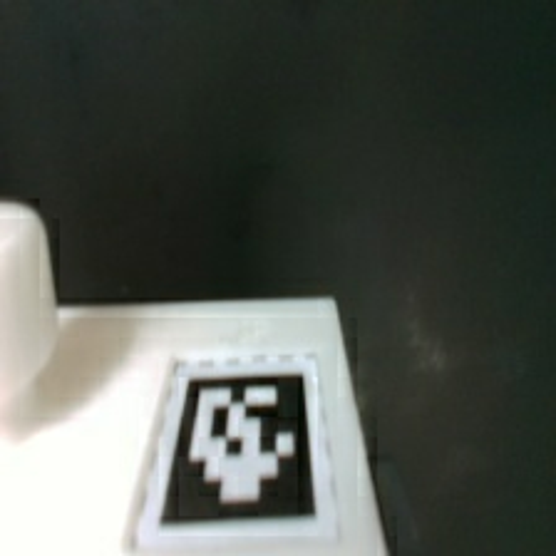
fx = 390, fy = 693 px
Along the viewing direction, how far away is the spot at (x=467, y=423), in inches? The spot at (x=467, y=423) has a depth from the camera of 5.8 inches.
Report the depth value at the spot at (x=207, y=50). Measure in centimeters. The spot at (x=207, y=50) sits 11.5 centimeters from the camera.
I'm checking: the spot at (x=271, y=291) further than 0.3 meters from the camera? No
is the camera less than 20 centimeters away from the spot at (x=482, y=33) Yes
